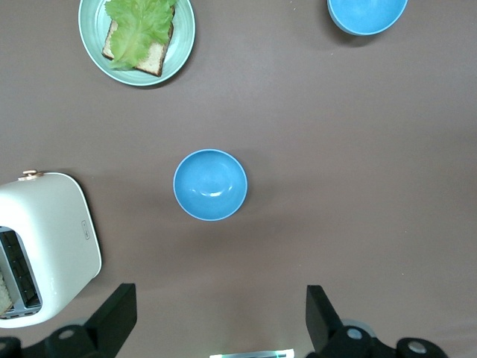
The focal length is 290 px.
Next target the blue bowl at (210,184): what gripper-frame move gets the fingertips there, in cm? Just the number. Positive means right and up and forward.
[-5.0, +2.2, +41.1]
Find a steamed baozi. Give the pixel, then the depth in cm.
Can't see any steamed baozi
